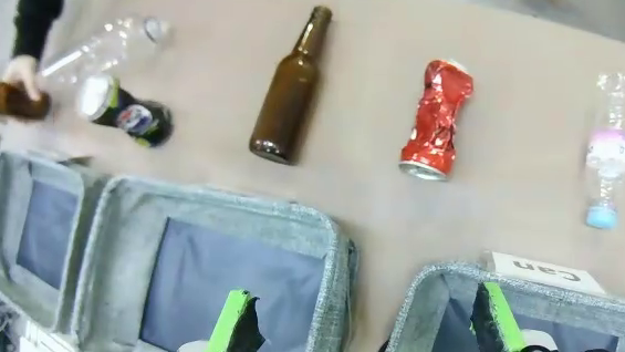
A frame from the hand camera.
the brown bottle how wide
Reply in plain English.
5.2 cm or so.
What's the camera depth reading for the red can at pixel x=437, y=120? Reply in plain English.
About 39.3 cm.
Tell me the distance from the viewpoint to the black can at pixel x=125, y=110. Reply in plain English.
Looks like 42.0 cm.
